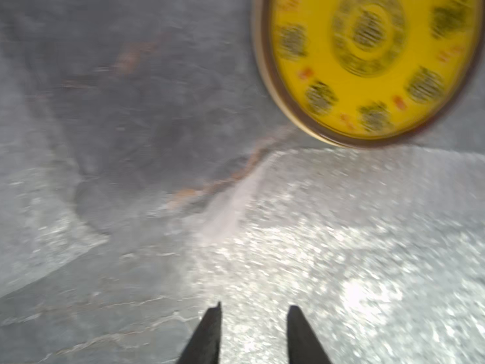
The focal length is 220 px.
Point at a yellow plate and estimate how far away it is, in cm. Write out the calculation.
Position in the image: (364, 66)
Edge pixels: (261, 73), (469, 73)
Span in the image = 469 - 261 = 208 px
Real span: about 14.6 cm
Distance from the camera = focal length * real span / span in the image = 220 * 14.6 / 208 = 15.4 cm
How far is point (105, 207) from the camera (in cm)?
17.7
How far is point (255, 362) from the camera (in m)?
0.208
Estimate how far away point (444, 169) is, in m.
0.192
